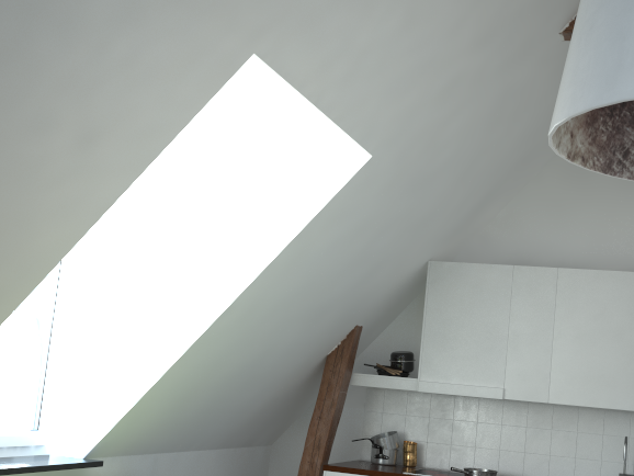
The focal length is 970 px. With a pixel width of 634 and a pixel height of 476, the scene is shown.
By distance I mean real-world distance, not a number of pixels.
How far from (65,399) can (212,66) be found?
2486mm

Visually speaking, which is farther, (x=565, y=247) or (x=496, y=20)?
(x=565, y=247)

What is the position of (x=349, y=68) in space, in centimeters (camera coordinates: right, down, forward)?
(14, -70, 405)

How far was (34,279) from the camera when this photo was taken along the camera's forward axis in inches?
142

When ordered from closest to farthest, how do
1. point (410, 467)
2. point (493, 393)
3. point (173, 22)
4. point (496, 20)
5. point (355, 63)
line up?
point (173, 22) → point (355, 63) → point (496, 20) → point (493, 393) → point (410, 467)

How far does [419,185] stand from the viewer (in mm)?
5574

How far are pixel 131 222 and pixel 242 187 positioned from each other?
0.65m

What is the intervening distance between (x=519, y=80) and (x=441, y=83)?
872 millimetres

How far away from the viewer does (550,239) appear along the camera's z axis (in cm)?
691

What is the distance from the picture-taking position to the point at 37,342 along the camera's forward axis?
86.1 ft

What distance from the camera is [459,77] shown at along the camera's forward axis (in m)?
4.86

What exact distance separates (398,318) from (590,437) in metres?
1.63

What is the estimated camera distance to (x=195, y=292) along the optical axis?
16.6 ft

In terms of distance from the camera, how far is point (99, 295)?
5.24 metres

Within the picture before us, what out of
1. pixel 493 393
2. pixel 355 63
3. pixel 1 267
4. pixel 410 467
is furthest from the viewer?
pixel 410 467

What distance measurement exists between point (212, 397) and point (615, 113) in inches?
160

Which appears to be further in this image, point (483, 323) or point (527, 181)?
point (527, 181)

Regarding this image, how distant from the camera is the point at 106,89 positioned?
3124 mm

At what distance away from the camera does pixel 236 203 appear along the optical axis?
5.05 m

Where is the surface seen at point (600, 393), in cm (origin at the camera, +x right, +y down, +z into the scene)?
(184, 101, 616)

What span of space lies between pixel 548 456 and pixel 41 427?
11.3ft

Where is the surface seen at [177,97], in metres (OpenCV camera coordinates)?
(-0.47, -0.48, 3.40)

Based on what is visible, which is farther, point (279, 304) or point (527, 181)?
point (527, 181)
